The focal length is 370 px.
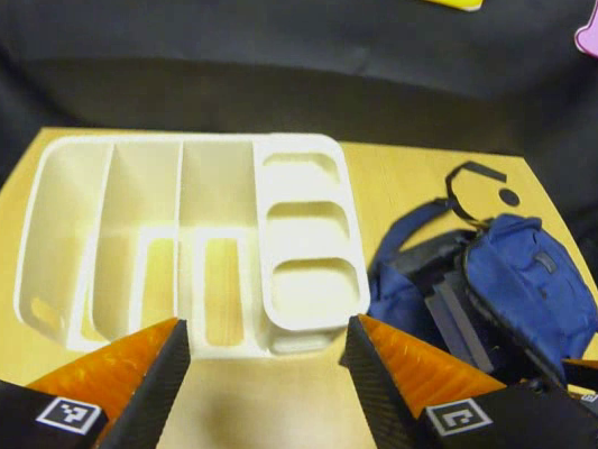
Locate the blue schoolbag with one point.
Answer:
[531, 282]

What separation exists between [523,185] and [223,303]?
678mm

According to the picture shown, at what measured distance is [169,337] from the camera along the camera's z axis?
13.9 cm

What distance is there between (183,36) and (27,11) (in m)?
0.318

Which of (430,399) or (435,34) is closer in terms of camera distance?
(430,399)

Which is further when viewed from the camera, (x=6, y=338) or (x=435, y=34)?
(x=435, y=34)

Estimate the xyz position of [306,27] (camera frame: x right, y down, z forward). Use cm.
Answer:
(1.8, -34.5, 47.4)

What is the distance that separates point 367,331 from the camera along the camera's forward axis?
146 millimetres

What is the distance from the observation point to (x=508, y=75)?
53.1 centimetres

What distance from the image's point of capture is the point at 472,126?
65.0cm

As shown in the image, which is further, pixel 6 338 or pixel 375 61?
pixel 375 61

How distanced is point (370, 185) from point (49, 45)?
0.672 metres

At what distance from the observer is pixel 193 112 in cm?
61.3

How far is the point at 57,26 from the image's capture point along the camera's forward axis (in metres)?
0.418

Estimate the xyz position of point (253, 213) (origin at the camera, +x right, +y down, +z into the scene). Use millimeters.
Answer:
(-65, -17, 501)

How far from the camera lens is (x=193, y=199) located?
1.508 feet

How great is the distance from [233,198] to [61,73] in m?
0.454

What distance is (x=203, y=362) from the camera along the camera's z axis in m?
0.407

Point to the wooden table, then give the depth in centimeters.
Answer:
(251, 445), 35.3 centimeters

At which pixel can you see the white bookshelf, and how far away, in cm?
[194, 244], 50.5 cm
